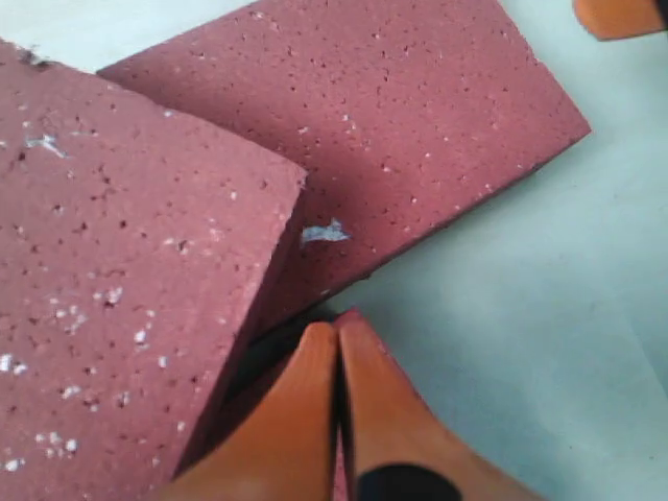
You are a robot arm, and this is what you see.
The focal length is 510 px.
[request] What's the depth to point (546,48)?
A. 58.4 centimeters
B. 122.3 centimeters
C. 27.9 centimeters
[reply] C
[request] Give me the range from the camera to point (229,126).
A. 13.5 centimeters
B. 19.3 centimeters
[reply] B
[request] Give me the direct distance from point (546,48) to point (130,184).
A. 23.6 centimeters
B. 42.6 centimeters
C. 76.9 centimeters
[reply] A
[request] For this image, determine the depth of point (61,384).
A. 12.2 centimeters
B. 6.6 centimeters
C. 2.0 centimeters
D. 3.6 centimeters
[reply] A
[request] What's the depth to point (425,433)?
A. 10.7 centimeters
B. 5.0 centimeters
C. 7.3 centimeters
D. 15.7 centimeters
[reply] C
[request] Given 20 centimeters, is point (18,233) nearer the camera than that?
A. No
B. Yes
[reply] B
